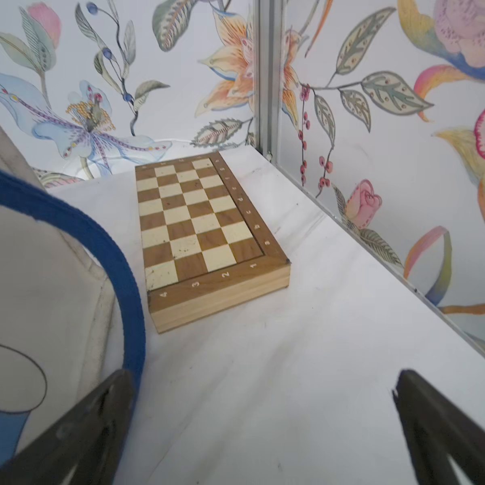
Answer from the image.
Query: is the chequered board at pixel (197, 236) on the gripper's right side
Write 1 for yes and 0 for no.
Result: 0
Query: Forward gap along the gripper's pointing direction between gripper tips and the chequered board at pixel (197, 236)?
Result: Approximately 0.171 meters
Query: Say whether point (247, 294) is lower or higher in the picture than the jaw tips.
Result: Higher
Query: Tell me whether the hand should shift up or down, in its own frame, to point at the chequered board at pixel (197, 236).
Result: Down
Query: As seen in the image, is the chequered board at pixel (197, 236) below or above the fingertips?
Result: Above
